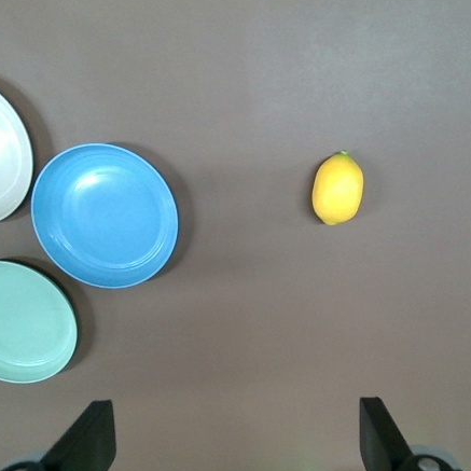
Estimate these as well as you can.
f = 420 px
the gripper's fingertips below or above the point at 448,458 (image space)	above
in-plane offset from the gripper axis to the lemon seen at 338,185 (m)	right by 0.101, then up by 0.100
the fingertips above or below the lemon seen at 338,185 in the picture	below
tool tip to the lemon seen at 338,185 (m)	0.372
